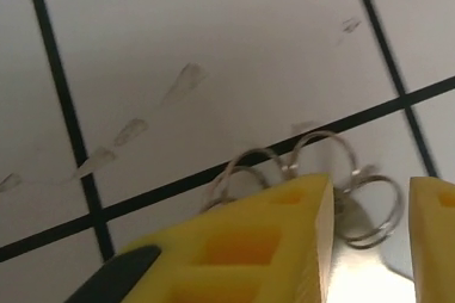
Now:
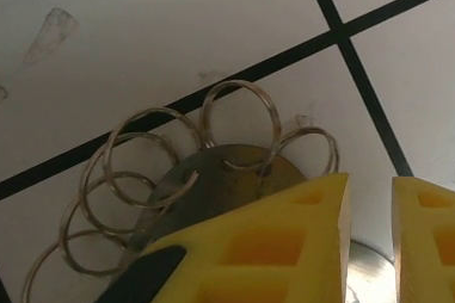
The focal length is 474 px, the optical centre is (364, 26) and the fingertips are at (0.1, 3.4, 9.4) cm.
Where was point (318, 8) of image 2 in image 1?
[389, 80]
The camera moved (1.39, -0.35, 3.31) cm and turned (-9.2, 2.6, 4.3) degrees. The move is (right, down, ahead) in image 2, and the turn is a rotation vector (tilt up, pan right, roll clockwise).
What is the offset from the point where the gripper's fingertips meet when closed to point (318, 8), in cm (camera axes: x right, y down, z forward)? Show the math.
Same point in image 1: (389, 80)
Lens distortion: small
Corrected for the turn = (389, 80) rotated by (9.2, -2.6, -4.3) degrees = (368, 2)
Parallax in x = 368 - 318 = 50 px
Pixels from centre = 368 - 364 = 4 px
Depth = (focal length · move right - pixels from centre · move ahead) / parallax = (474 · 1.39 - 4 · 3.31) / 50 = (658.86 - 13.24) / 50 = 645.62 / 50 = 12.9 cm
Right of the camera = (x - centre x) · depth / focal length = (318 - 364) · 12.9 / 474 = -1.3 cm
Down from the camera = (y - centre y) · depth / focal length = (8 - 26) · 12.9 / 474 = -0.5 cm
From the fingertips = (right, down, depth) - fingertips = (-1.3, -0.5, 12.9) - (0.1, 3.4, 9.4) = (-1.4, -3.9, 3.5) cm
Would closing now pinch that exact spot? no
